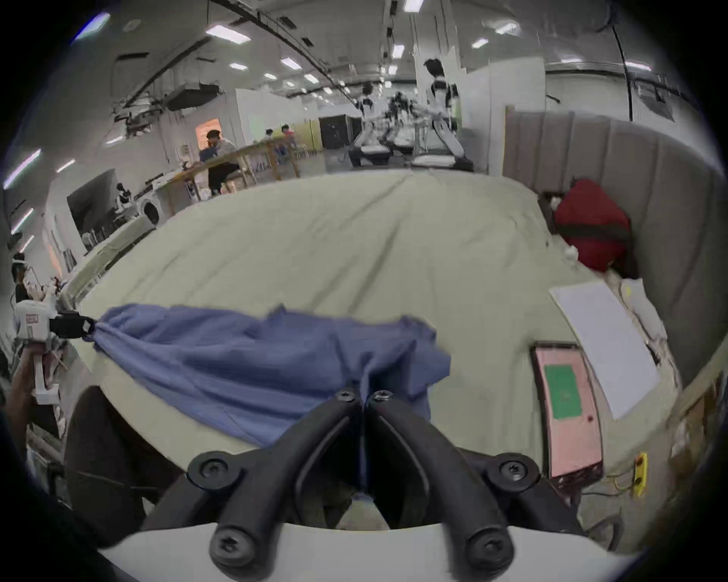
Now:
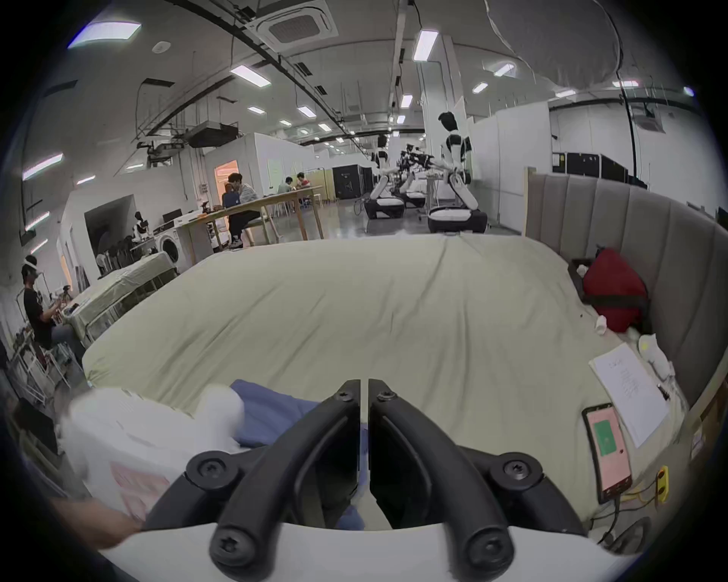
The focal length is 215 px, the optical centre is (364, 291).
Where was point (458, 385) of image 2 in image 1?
[358, 290]
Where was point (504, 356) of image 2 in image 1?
[427, 266]
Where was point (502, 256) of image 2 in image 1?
[466, 187]
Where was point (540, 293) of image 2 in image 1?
[498, 217]
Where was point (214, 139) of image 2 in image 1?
[194, 99]
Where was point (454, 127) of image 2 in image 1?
[440, 74]
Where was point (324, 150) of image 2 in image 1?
[312, 102]
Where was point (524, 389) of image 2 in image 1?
[444, 303]
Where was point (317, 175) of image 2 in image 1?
[303, 126]
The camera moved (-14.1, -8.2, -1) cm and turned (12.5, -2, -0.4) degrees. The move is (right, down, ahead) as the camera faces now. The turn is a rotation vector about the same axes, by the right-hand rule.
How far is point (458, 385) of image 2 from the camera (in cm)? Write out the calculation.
In image 1: (358, 290)
Lens distortion: too large to triangulate
Depth ≈ 28.8 cm
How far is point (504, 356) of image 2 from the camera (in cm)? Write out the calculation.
In image 1: (427, 266)
Lens distortion: too large to triangulate
Depth ≈ 31.6 cm
